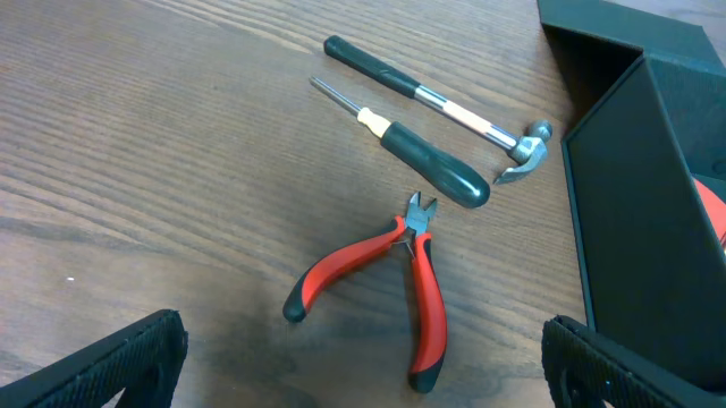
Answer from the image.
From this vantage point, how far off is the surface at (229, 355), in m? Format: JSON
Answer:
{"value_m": 0.168}
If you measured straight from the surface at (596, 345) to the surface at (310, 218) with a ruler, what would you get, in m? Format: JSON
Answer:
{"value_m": 0.159}
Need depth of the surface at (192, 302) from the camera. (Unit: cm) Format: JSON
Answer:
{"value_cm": 17.8}
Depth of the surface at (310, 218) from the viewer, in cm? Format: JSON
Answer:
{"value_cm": 21.1}
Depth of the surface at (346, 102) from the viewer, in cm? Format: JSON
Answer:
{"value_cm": 25.9}
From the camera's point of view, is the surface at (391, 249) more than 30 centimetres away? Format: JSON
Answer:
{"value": false}
